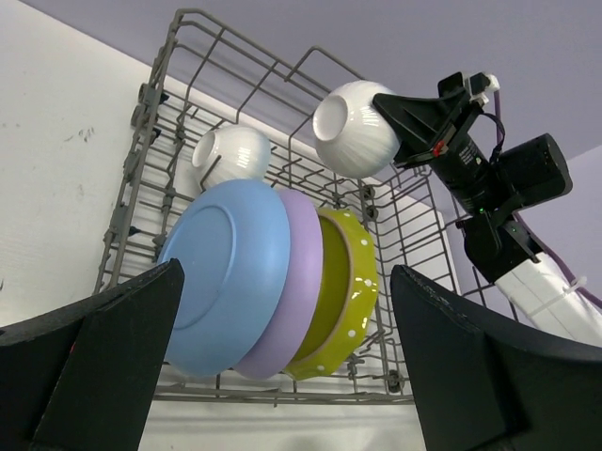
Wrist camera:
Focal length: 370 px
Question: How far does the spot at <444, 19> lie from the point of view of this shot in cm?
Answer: The camera is 53.1 cm from the spot at <444, 19>.

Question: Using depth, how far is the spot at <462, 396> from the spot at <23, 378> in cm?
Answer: My estimate is 9.1 cm.

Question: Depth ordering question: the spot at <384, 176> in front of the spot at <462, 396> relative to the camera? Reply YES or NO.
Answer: NO.

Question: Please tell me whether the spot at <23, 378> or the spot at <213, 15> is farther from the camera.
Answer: The spot at <213, 15>, by depth.

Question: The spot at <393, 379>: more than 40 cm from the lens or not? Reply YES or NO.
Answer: YES.

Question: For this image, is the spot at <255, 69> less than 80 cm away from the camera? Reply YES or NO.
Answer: YES.

